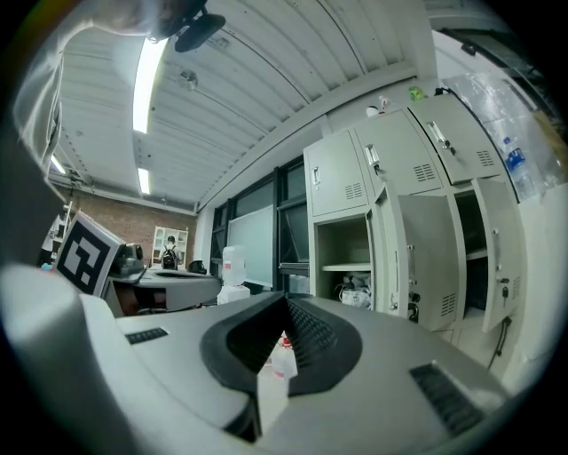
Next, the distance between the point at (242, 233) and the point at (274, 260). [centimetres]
103.9 centimetres
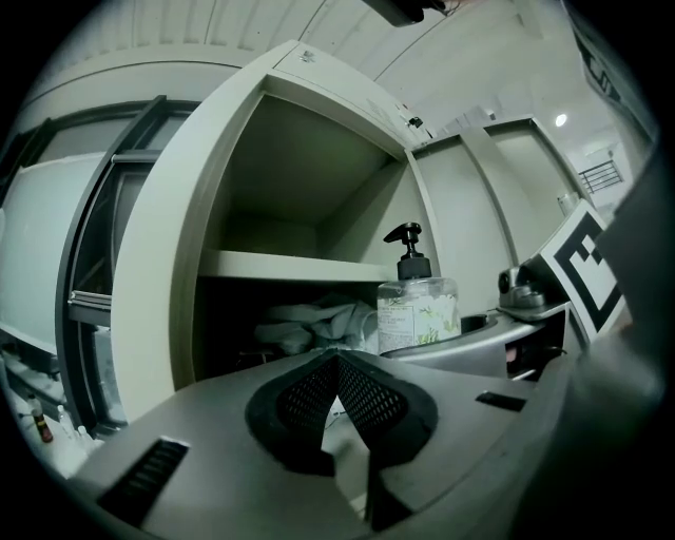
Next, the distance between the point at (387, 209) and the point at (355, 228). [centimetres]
10.0 centimetres
